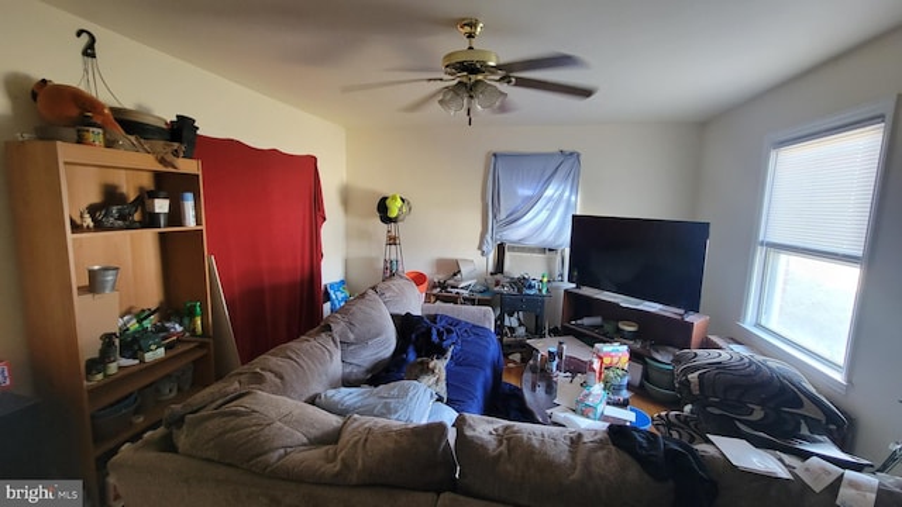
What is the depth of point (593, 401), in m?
1.836
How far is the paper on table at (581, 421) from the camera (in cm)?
174.3
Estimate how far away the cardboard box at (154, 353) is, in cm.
177.5
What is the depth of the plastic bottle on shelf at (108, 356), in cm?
160.4
